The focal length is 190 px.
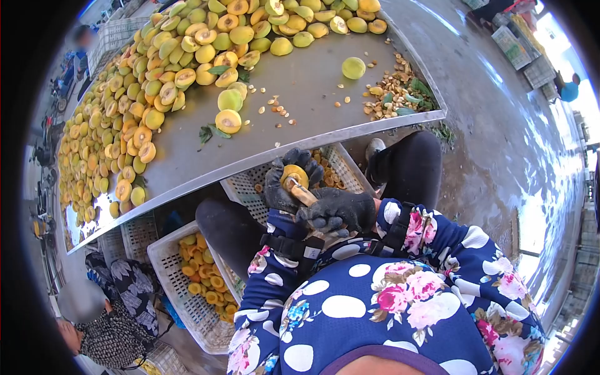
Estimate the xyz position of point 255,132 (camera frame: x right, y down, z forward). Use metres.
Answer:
(-0.145, -0.141, 0.418)

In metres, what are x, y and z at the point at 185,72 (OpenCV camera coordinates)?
(-0.360, -0.329, 0.354)

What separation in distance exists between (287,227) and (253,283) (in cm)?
12.5

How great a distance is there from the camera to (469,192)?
2.859 ft

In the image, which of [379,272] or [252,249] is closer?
[379,272]

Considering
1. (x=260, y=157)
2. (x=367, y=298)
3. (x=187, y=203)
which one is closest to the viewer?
(x=367, y=298)

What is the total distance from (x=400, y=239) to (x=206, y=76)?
1.946ft

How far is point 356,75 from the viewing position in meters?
0.38

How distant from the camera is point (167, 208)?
749mm

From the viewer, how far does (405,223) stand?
0.940ft

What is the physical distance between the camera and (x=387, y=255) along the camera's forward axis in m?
0.31

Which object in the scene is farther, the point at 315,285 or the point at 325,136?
the point at 325,136

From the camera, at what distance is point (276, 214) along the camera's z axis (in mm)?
328

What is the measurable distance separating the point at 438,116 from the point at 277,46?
1.475ft

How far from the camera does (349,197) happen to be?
0.30m

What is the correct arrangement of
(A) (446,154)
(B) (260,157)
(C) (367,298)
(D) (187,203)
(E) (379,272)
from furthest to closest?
(A) (446,154), (D) (187,203), (B) (260,157), (E) (379,272), (C) (367,298)

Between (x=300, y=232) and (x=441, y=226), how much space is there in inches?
9.82

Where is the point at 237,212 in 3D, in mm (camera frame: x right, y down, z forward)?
(-177, 42, 400)

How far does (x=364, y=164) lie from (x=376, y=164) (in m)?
0.17

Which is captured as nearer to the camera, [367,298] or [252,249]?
[367,298]

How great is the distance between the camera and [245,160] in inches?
13.86

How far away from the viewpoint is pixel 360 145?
845mm

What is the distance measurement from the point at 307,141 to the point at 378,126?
0.15 meters
